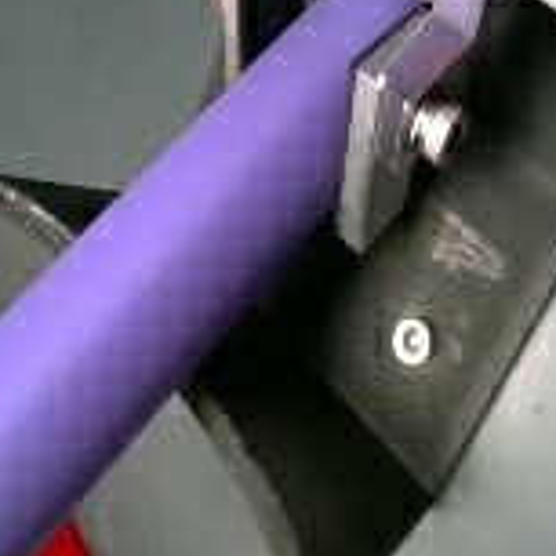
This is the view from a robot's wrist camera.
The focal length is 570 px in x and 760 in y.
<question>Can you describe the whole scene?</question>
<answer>A thick purple tube crosses the view diagonally from the lower left to the top, next to a silvery metal bracket with a bolt. Behind it are a dark, scuffed flat part with a small white mark, curved dark edges and grey surfaces. A bit of red shows at the bottom left.</answer>
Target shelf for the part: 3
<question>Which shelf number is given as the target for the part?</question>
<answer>The target shelf is number 3.</answer>
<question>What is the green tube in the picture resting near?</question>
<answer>The tube is purple, not green; it's near a metal bracket.</answer>
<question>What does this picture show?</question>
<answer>It is a close-up of a smooth coloured tube running diagonally past a metal bracket with a bolt, above dark and grey surfaces.</answer>
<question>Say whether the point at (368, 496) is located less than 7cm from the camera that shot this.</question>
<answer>nope</answer>
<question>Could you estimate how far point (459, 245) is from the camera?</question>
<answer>The depth is 15.3cm.</answer>
